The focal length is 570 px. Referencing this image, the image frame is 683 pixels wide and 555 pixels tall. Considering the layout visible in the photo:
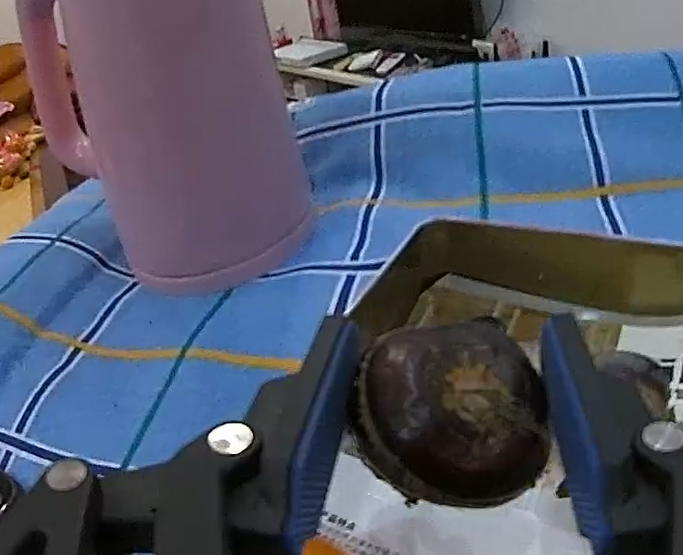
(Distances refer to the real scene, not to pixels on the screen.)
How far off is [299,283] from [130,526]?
0.831 feet

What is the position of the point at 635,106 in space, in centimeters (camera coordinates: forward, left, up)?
(35.2, -20.9, 12.0)

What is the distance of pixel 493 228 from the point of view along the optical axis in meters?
0.251

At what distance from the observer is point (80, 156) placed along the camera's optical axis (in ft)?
1.226

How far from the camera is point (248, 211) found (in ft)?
1.092

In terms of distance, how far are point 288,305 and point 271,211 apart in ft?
0.213

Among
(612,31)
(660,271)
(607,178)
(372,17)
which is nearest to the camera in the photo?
(660,271)

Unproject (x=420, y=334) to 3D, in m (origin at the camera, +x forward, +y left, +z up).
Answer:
(0.117, -0.016, -0.012)

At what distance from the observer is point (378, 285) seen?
0.793ft

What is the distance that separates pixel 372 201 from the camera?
38.9cm

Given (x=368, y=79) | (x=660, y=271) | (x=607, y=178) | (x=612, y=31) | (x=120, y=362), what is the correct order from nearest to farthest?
(x=660, y=271), (x=120, y=362), (x=607, y=178), (x=612, y=31), (x=368, y=79)

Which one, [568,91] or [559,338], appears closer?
[559,338]

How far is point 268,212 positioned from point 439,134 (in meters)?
0.140

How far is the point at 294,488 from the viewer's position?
0.257 ft

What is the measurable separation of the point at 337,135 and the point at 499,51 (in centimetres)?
134.2

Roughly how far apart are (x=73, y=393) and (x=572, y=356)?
0.263m

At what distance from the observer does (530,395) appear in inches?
4.19

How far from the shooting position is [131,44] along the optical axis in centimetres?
26.7

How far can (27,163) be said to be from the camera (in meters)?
1.801

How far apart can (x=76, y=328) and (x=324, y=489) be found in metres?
0.284

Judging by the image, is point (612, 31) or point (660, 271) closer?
point (660, 271)

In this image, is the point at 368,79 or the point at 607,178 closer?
the point at 607,178

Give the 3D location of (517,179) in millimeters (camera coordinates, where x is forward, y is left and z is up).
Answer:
(360, -117, 65)
